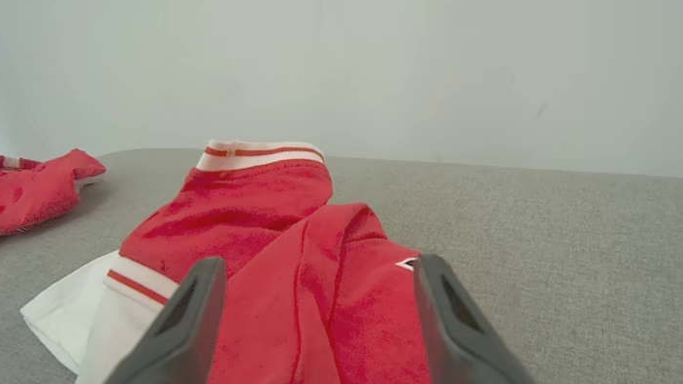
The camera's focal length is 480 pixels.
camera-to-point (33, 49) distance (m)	0.885
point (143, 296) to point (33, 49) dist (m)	0.876
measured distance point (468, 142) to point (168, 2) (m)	0.478
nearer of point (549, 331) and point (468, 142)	point (549, 331)
